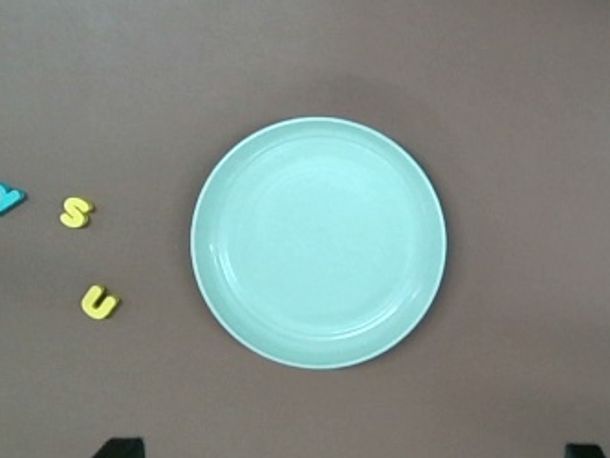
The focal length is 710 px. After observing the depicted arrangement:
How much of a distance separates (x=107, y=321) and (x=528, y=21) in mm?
421

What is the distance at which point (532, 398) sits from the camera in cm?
57.4

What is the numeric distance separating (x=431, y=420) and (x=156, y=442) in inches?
9.09

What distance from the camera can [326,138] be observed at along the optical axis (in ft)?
1.83

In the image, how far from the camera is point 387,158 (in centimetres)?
55.4

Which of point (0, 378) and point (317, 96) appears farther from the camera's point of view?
point (0, 378)

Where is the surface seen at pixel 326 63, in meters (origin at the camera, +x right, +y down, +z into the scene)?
(0.018, -0.132, 0.564)

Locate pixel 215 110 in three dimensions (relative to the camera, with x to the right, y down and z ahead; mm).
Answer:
(-70, -95, 581)

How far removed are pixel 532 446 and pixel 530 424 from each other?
0.063 ft

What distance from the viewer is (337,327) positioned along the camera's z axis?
581mm

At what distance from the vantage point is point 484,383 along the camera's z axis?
0.58m

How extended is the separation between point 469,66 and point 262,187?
0.627 ft

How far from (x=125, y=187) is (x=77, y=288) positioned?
93 mm

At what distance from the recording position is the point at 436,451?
59.0 centimetres

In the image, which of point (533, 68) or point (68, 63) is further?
point (68, 63)

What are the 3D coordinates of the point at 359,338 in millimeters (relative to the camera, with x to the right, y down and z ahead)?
(45, 88, 575)

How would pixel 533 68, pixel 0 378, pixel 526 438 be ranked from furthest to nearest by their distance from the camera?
pixel 0 378, pixel 526 438, pixel 533 68

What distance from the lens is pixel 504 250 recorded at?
562 millimetres

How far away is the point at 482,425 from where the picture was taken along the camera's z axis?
0.58 meters

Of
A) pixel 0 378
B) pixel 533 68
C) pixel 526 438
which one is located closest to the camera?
pixel 533 68

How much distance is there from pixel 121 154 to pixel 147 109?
0.04 metres

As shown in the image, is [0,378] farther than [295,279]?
Yes

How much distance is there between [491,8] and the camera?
540mm
